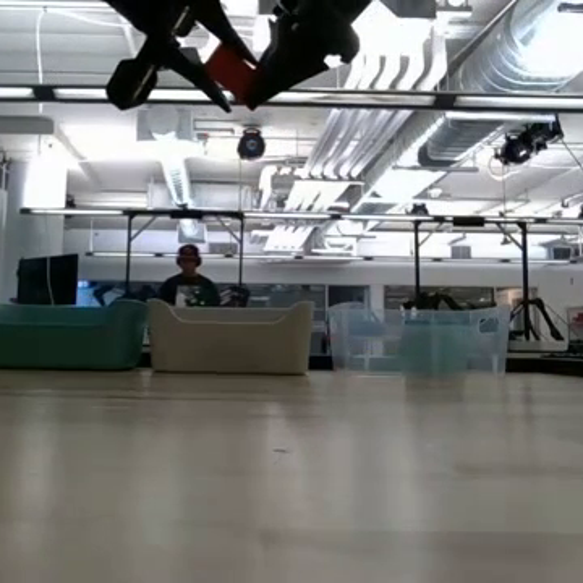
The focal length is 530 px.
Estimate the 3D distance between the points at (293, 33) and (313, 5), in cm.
5.1
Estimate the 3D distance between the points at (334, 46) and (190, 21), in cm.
20.7
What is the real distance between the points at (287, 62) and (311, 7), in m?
0.082
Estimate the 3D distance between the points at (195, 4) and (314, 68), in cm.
11.6
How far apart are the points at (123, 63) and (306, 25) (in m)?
0.180
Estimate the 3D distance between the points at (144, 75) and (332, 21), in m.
0.194
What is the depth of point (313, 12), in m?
0.390
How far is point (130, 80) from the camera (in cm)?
48.8
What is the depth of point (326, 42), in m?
0.401
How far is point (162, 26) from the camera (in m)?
0.473
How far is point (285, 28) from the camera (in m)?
0.436
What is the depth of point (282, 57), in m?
0.468
